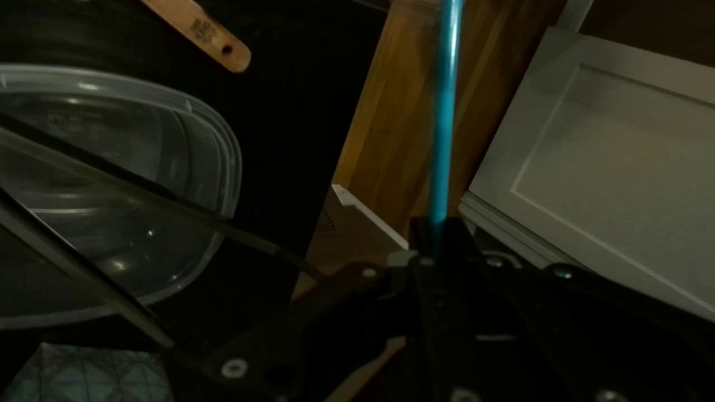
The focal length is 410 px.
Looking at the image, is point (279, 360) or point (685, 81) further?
point (685, 81)

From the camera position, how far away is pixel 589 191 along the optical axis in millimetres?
1574

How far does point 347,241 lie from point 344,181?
0.37 meters

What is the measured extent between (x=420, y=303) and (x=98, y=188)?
29.9 centimetres

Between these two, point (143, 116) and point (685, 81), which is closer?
point (143, 116)

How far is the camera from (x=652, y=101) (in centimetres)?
142.9

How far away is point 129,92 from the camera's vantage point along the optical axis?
0.22m

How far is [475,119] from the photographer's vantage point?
1.73 meters

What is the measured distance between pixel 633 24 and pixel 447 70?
5.880 ft

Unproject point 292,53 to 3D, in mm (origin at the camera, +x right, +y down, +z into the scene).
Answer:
(-59, -131, 359)

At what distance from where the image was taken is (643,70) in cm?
144.7

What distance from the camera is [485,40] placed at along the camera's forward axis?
5.044ft

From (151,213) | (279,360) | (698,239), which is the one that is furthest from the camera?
(698,239)

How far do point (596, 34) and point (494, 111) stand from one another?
0.46 metres

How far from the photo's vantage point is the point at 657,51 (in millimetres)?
1454

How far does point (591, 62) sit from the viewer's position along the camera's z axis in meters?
1.56

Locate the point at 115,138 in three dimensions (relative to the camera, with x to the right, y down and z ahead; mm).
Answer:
(-181, -47, 304)

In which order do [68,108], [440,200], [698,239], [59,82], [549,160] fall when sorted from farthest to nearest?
[549,160] → [698,239] → [68,108] → [59,82] → [440,200]

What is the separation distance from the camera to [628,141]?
1.48m

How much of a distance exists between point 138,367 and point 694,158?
1650 millimetres

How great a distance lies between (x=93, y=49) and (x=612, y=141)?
5.466ft

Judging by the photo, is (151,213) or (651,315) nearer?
(651,315)

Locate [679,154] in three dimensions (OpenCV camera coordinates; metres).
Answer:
(1.070, -0.162, 1.376)
